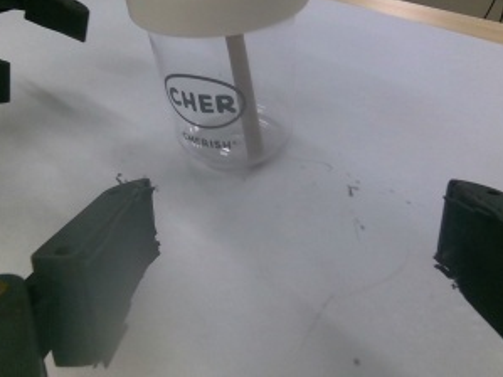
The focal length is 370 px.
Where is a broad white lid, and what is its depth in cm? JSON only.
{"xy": [184, 4], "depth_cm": 13.8}
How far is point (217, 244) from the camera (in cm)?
17.5
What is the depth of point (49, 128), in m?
0.250
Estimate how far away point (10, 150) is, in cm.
23.5
